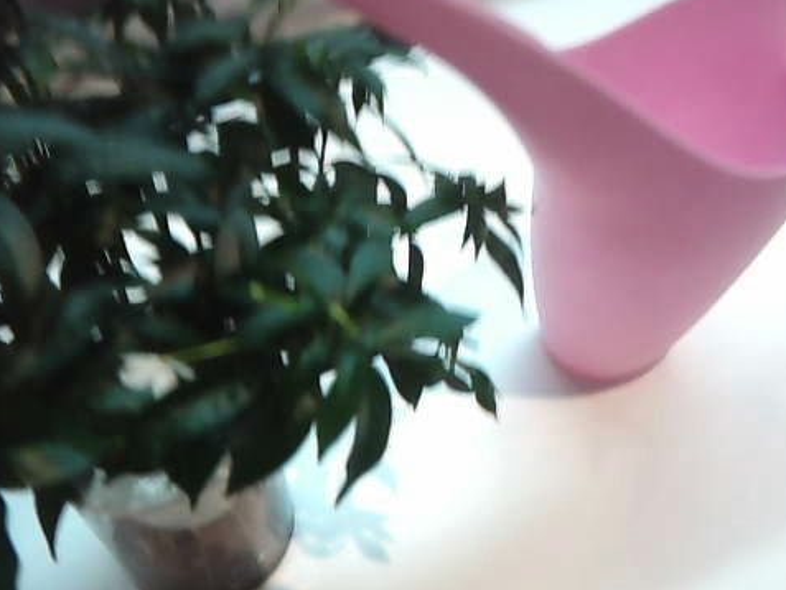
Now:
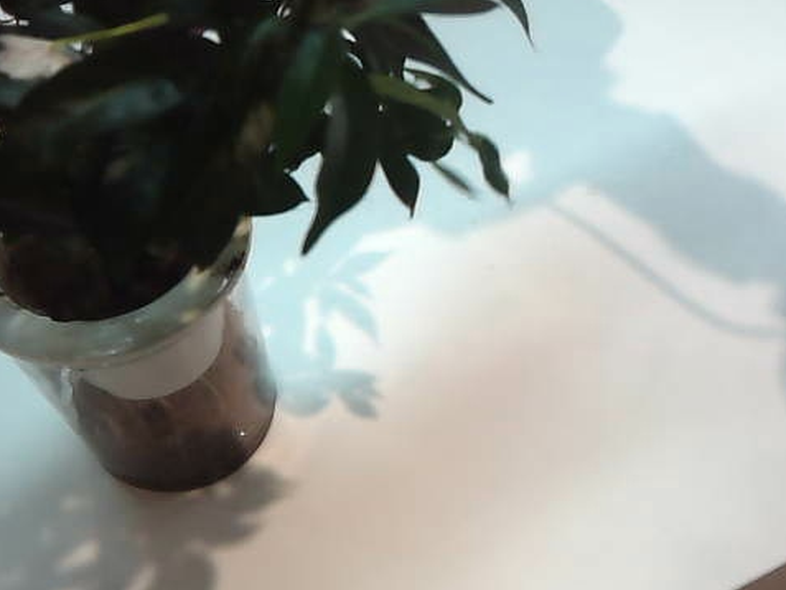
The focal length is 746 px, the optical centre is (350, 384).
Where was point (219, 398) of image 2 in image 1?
[244, 524]
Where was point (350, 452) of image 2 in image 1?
[361, 572]
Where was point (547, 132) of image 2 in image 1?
hidden
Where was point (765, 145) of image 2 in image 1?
[739, 284]
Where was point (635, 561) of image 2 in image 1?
out of view
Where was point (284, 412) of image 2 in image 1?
[301, 534]
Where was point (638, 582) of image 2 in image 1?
out of view
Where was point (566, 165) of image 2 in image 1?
hidden
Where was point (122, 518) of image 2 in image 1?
out of view
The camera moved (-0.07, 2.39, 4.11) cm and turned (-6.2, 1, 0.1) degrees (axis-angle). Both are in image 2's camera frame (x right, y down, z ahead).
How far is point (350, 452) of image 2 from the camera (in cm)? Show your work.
Match in image 1: (361, 572)
Lens distortion: small
With the camera's turn undone = (361, 572) rotated by (6.2, -1, -0.1) degrees = (348, 488)
Shift in y = 488 − 452 = 36 px
Pixels from centre = 488 − 384 = 104 px
Depth = (focal length × move down − pixels from centre × move ahead) ÷ shift = (746 × 2.39 − 104 × 4.11) ÷ 36 = (1782.94 − 427.44) ÷ 36 = 1355.5 ÷ 36 = 37.7 cm
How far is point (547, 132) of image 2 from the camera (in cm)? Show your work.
Match in image 1: hidden, so can't triangulate
Depth by eye ≈ 47.9 cm
